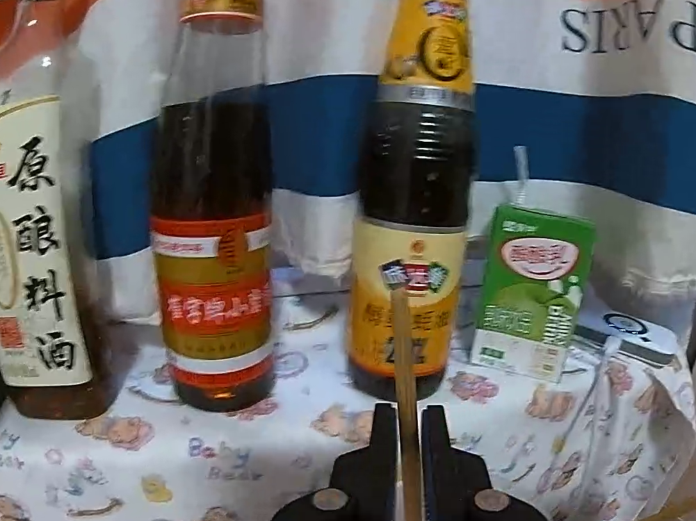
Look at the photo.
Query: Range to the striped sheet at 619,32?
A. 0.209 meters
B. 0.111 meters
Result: A
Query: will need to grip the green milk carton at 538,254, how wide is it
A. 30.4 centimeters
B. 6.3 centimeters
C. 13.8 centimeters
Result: B
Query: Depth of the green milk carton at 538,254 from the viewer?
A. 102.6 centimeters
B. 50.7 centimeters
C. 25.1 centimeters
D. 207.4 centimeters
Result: C
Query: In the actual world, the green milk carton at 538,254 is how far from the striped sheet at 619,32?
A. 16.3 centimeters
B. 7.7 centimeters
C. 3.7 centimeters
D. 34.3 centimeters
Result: A
